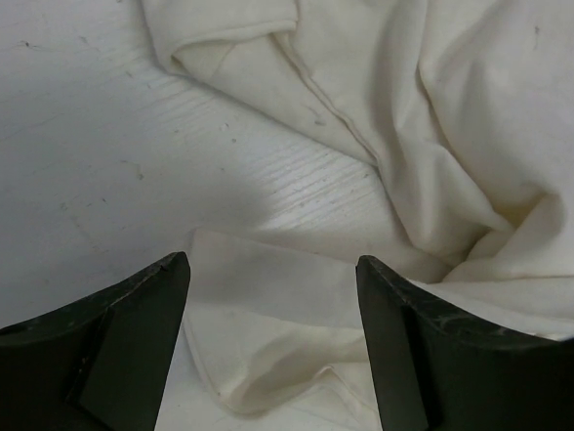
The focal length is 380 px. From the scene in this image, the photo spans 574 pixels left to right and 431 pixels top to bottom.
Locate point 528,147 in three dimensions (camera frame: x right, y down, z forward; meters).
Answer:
(0.111, -0.031, 0.175)

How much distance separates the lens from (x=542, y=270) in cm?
18.1

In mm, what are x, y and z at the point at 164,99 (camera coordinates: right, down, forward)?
(-50, -48, 157)

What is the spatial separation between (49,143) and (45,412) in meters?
0.113

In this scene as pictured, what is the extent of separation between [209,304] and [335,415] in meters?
0.116

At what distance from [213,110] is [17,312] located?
11.7cm

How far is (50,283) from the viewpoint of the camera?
0.158 meters

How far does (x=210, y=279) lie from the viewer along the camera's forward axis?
0.602ft

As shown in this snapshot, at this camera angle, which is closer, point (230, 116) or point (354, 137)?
point (230, 116)

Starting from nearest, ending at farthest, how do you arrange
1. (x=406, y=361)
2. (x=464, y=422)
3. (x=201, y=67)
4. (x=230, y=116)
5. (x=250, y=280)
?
(x=464, y=422)
(x=406, y=361)
(x=201, y=67)
(x=230, y=116)
(x=250, y=280)

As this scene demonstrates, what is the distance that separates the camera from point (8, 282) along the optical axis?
0.152 meters

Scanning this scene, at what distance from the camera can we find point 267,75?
15.9 cm

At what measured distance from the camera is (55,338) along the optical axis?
6.8cm

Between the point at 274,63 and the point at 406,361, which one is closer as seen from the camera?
the point at 406,361

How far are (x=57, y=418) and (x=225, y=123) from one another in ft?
0.419

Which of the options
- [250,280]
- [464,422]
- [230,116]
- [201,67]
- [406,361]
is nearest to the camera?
[464,422]

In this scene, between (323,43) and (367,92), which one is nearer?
(323,43)

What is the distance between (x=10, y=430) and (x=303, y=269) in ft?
0.474

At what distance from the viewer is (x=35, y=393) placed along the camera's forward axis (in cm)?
6.1

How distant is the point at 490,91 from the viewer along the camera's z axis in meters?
0.177

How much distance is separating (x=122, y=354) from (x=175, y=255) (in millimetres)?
51

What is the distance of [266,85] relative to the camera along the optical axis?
0.526 ft

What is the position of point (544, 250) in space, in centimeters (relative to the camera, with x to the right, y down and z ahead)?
(12.0, 1.6, 17.7)
